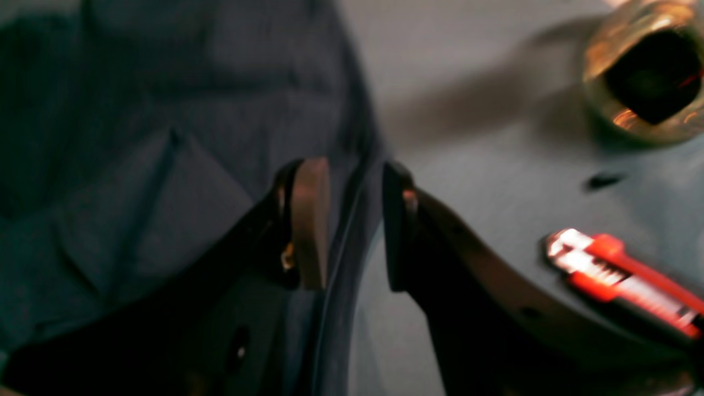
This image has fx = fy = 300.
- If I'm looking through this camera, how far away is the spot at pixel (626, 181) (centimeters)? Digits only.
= 18.4
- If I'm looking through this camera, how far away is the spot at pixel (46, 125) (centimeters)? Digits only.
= 23.1
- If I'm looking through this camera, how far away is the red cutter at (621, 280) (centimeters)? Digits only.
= 16.5
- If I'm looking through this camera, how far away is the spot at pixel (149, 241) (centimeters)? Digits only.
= 20.7
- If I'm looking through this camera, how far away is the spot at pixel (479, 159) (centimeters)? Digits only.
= 19.5
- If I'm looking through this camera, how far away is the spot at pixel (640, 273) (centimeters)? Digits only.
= 16.5
